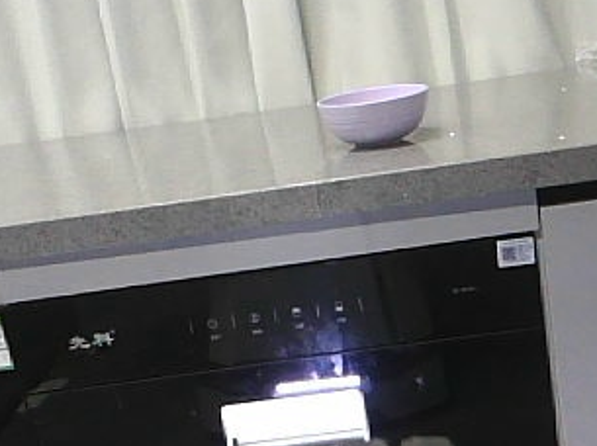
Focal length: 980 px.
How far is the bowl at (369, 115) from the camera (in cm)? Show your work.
Actual span ≈ 11.2 cm
Edges: (325, 121), (422, 110)
Apparent span = √((422 − 325)² + (121 − 110)²) = 98 px
Depth = focal length × actual span / apparent span = 980 × 11.2 / 98 = 112.0 cm
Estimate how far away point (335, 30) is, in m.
1.595
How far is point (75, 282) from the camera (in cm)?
105.0
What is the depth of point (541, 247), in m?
1.035
